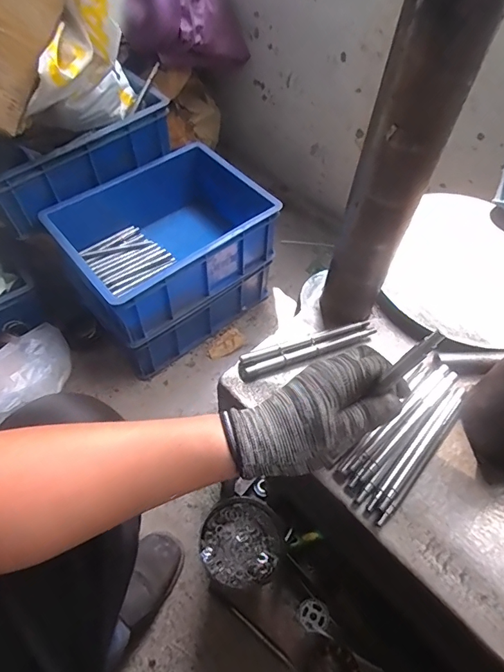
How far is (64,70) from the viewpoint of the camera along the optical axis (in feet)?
2.203

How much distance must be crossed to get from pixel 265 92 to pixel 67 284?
733 millimetres

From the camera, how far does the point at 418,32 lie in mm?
286

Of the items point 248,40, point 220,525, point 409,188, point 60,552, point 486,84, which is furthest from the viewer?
point 248,40

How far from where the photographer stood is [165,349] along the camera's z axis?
955mm

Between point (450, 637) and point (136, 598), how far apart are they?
503mm

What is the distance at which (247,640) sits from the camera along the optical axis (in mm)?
715

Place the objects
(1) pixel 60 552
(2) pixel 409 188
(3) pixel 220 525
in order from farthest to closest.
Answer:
(3) pixel 220 525, (2) pixel 409 188, (1) pixel 60 552

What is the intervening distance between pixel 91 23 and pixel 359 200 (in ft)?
1.966

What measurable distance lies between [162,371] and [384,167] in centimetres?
71.9

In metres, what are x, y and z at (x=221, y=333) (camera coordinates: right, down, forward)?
(-0.072, -0.007, 1.029)

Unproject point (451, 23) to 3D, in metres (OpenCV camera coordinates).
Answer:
(0.125, -0.195, 0.273)

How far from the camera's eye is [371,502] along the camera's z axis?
1.365 feet

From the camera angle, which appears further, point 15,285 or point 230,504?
point 15,285

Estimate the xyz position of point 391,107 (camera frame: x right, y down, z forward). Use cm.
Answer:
(10.5, -17.2, 32.9)

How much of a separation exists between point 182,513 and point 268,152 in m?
1.021

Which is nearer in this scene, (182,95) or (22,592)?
(22,592)

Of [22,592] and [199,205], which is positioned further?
[199,205]

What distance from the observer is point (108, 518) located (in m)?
0.343

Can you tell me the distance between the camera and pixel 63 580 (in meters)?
0.403

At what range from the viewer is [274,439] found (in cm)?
34.6

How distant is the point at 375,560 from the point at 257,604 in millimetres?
222

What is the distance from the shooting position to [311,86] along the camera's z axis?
1.071m
